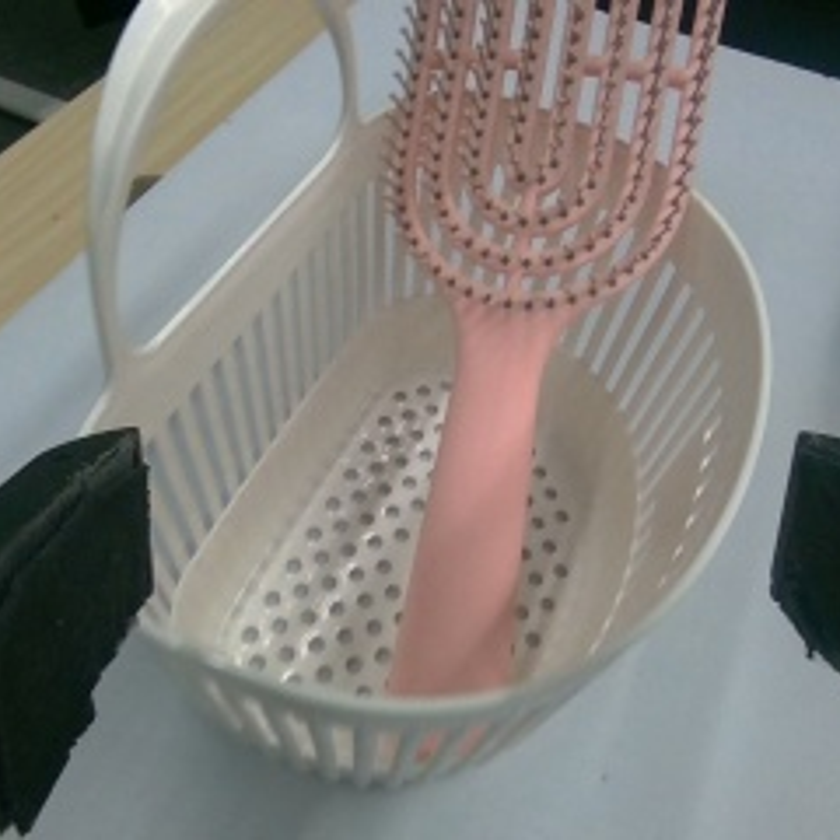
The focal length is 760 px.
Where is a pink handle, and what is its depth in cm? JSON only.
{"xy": [453, 642], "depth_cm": 17.6}
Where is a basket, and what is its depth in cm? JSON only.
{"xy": [278, 393], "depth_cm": 20.4}
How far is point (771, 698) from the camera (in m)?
0.219
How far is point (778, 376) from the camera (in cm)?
28.8
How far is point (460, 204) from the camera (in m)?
0.177
